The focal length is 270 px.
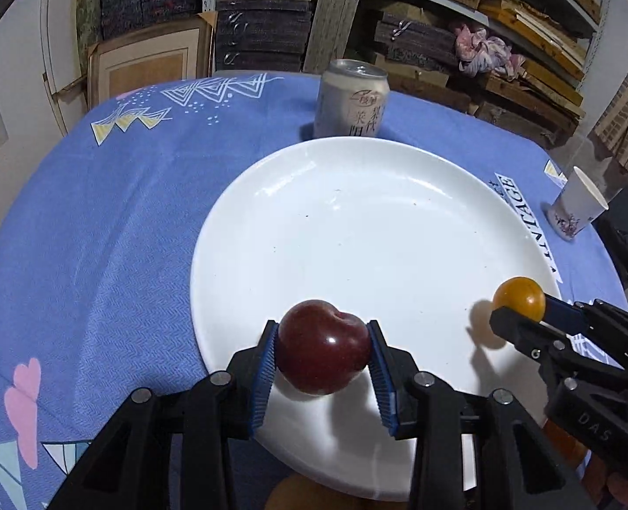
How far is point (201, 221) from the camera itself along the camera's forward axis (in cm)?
18.5

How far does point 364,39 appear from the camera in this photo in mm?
902

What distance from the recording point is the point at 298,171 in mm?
193

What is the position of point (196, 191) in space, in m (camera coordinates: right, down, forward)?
(-0.096, -0.052, 0.202)

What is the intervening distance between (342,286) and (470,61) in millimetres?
1193

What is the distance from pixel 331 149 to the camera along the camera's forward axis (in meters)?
0.206

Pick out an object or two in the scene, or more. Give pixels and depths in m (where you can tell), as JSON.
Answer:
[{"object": "big white plate", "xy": [369, 218], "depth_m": 0.198}, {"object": "drink can", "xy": [351, 100], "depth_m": 0.201}, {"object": "paper cup", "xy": [574, 205]}, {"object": "dark red plum", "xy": [323, 352], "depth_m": 0.093}]

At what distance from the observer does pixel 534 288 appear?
12.0 cm

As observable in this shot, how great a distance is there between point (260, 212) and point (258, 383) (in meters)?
0.116

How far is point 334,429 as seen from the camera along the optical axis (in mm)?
106

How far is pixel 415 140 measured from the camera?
0.928 feet

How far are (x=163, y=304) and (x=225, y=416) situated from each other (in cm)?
10.8

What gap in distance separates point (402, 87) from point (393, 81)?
0.052 meters

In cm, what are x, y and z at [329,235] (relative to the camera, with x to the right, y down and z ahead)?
(1.1, -1.3, 18.3)

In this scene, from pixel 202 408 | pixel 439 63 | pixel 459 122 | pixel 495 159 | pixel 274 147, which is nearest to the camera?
pixel 202 408

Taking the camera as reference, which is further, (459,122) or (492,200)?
(459,122)

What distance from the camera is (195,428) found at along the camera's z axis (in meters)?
0.053

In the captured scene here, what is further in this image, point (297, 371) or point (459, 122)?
point (459, 122)
